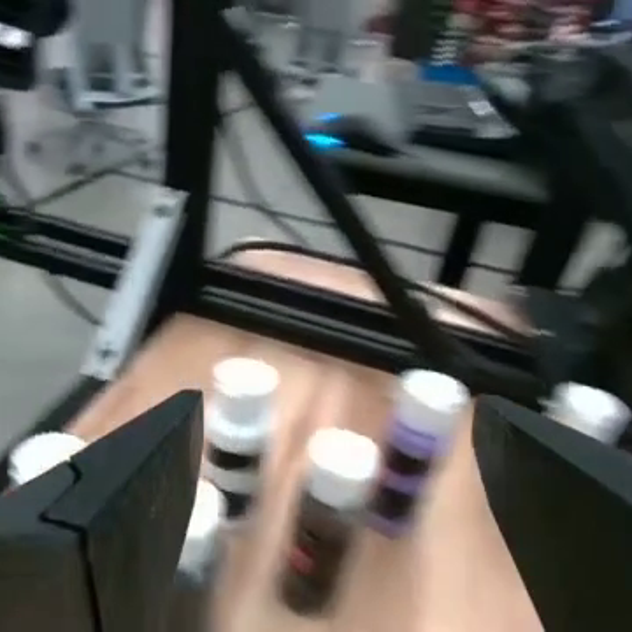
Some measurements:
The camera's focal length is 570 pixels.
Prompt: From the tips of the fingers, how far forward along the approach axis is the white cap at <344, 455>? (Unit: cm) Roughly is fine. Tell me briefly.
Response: That'd be 11 centimeters.

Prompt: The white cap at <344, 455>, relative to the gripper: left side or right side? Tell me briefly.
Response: Right, as far as I can tell.

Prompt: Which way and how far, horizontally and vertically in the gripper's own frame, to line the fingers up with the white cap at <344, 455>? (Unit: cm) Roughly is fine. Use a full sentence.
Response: It's 1 centimeter right and 8 centimeters down in the gripper's frame.

